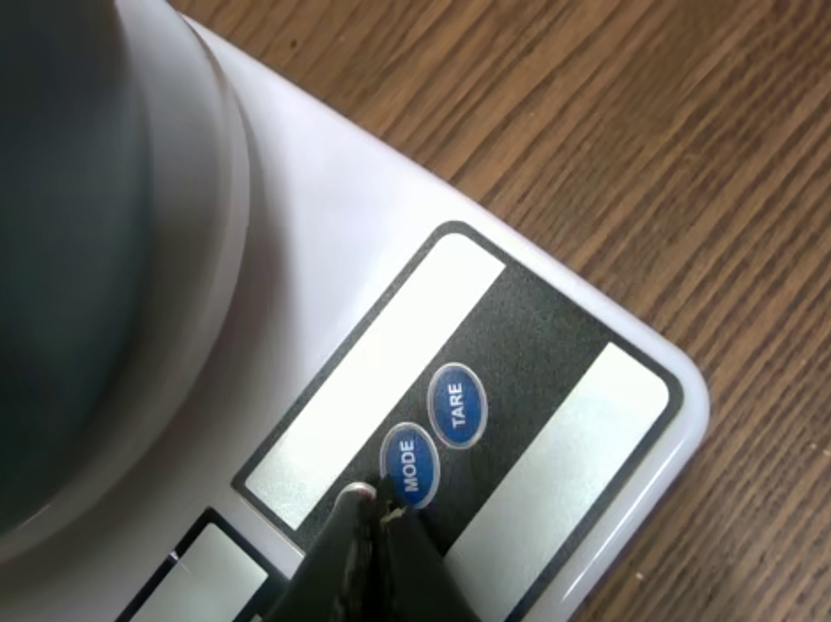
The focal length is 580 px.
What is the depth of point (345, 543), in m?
0.074
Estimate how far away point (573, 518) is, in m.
0.102
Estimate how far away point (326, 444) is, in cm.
10.9
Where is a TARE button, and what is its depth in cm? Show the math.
Pixel: (457, 394)
Edges: (457, 364), (457, 447)
Span in pixels = 447 − 364 = 83 px
Actual span ≈ 1.5 cm
Distance = focal length × actual span / span in pixels = 580 × 1.5 / 83 = 10.5 cm
